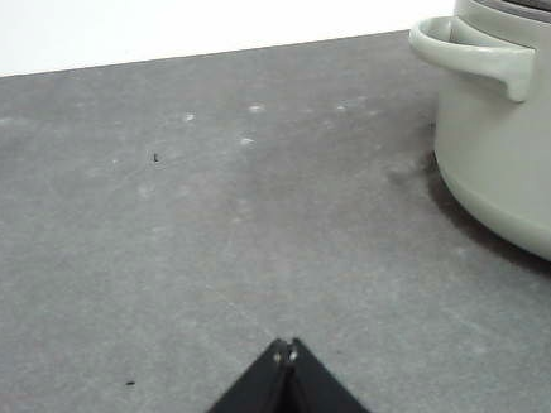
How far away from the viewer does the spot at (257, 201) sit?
~40.2 cm
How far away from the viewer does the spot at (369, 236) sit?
~35.5 cm
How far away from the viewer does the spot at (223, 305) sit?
~31.1 cm
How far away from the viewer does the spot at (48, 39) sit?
~68.4 cm
